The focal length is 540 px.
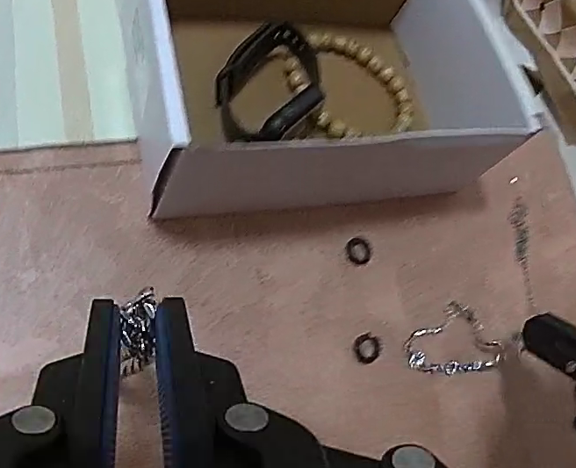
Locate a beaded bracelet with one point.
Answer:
(385, 76)

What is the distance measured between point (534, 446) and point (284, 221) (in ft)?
0.652

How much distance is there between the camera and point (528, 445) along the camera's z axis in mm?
271

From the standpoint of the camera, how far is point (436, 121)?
30.9 cm

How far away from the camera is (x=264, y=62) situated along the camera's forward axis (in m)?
0.283

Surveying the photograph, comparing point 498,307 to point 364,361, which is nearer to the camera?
point 364,361

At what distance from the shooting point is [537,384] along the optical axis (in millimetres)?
286

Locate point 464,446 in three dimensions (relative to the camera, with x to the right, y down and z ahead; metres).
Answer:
(0.097, 0.109, 0.255)

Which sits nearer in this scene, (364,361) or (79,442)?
(79,442)

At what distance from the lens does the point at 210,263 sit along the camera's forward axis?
236 mm

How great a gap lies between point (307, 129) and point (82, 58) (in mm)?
121

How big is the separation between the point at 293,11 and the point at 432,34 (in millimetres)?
84

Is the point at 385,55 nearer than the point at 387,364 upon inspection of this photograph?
No

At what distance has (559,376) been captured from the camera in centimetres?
29.5

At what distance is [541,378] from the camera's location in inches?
11.36

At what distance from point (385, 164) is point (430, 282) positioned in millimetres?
79

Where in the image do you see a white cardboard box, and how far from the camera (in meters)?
(341,177), 0.232 meters

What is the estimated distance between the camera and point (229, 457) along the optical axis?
7.4 cm

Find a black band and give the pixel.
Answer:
(266, 85)

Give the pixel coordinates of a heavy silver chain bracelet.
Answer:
[134,333]

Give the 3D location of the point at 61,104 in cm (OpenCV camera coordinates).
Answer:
(-10.6, -6.2, 23.3)
